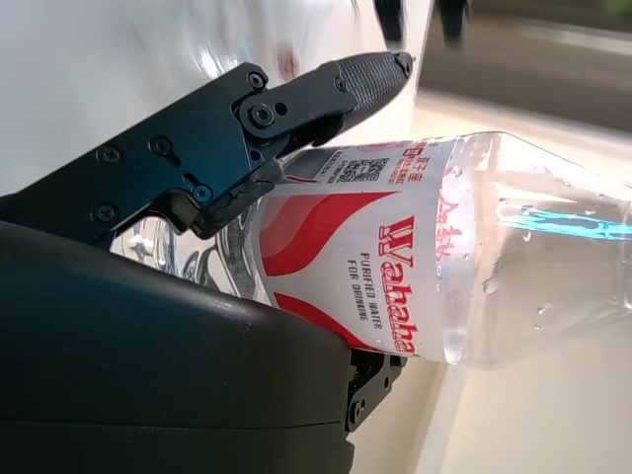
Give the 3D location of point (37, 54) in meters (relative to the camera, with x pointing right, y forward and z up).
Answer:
(-0.128, 0.171, 0.082)

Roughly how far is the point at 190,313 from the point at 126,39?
20.6 cm

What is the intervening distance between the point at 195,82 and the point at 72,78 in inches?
3.23

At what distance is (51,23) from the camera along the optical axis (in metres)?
0.172

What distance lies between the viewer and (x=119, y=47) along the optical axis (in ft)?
0.669

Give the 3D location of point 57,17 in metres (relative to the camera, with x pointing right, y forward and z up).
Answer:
(-0.120, 0.174, 0.100)

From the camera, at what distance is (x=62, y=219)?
65 mm

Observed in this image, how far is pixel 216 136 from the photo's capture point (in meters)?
0.079

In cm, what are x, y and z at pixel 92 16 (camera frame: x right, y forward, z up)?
(-11.3, 18.6, 10.8)

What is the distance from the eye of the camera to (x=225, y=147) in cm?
8.0

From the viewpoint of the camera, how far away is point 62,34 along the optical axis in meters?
0.178

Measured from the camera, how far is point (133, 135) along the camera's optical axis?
0.072 meters

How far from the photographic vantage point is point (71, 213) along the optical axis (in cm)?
6.6

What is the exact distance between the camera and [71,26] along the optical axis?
0.180 m
